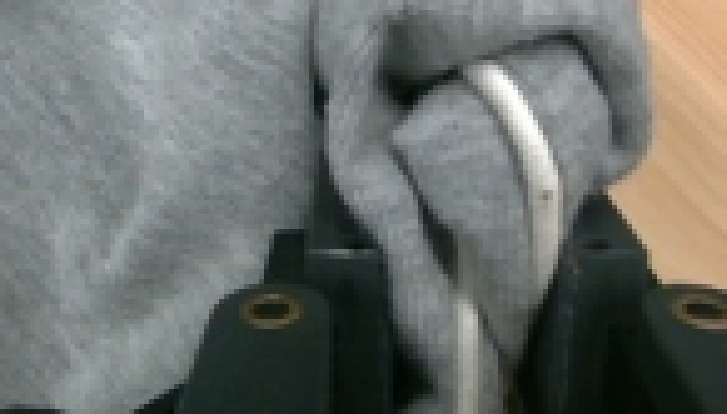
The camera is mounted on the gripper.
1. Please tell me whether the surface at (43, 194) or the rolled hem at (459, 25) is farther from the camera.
The surface at (43, 194).
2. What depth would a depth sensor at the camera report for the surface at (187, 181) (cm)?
10.1 centimeters.
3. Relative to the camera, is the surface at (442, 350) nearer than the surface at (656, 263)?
Yes.
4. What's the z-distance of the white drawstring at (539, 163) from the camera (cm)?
7.5 centimeters.
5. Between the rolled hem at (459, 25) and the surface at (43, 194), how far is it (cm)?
6.2 centimeters.
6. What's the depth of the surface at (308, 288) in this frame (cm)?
7.7 centimeters.
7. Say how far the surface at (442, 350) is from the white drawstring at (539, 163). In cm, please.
2.2 centimeters.
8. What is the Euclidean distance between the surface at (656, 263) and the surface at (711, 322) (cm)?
27.5 centimeters.
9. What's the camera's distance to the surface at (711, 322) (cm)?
6.9 centimeters.
